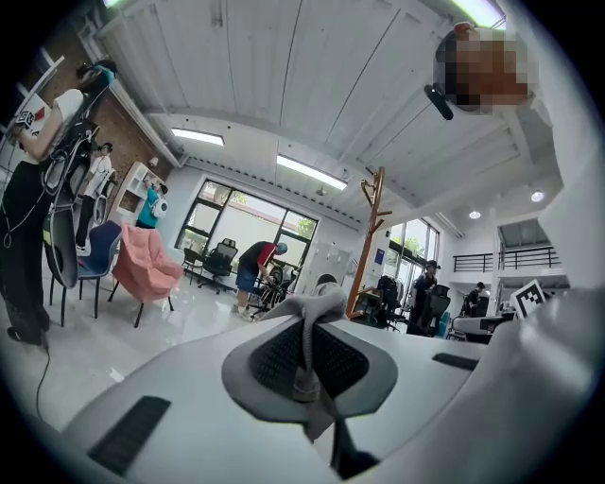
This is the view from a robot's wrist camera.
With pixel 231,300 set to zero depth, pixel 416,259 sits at 2.3 m.
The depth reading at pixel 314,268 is 3.2 m.
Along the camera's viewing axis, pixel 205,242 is 3.3 m out.
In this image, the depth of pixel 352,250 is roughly 4.0 m.
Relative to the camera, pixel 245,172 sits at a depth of 3.4 m.
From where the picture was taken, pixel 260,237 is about 3.7 m away.
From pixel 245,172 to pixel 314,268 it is 3.0 m.
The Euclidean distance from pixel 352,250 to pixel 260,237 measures 2.6 m.
